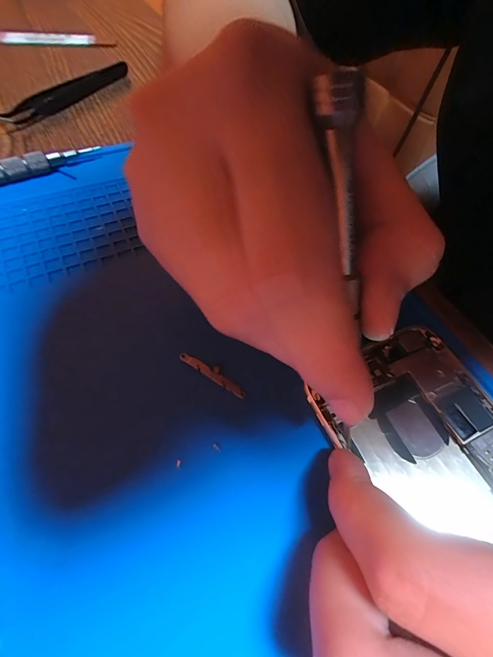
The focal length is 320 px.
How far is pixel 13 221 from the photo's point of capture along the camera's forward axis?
0.591 feet

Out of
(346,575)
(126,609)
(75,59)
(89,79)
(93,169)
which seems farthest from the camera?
(75,59)

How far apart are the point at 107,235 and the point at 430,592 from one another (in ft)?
0.616

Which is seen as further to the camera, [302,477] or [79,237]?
[79,237]

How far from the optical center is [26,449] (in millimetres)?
115

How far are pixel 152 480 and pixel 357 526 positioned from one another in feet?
0.226

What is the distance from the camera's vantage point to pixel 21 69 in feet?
0.914

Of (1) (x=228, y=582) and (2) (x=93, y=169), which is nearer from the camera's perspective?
(1) (x=228, y=582)

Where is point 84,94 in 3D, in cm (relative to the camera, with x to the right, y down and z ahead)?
(-11.9, -17.4, 26.2)

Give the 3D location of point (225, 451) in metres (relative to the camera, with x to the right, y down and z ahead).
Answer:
(-0.007, 0.047, 0.114)

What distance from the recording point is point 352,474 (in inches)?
3.45

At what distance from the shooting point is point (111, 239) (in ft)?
0.568

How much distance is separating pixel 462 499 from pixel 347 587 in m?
0.080

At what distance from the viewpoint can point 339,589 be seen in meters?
0.068

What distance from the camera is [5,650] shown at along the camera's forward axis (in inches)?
3.42

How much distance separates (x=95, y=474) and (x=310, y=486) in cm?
7.3

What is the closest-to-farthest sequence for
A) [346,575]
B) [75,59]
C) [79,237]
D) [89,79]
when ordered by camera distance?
[346,575]
[79,237]
[89,79]
[75,59]

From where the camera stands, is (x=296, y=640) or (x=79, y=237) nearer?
(x=296, y=640)

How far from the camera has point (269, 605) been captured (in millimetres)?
89

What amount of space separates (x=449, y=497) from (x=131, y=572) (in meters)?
0.121

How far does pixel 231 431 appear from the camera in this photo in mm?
119

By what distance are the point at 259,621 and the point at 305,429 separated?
0.194 ft

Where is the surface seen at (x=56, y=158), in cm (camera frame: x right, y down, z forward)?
(-10.8, -9.7, 20.1)
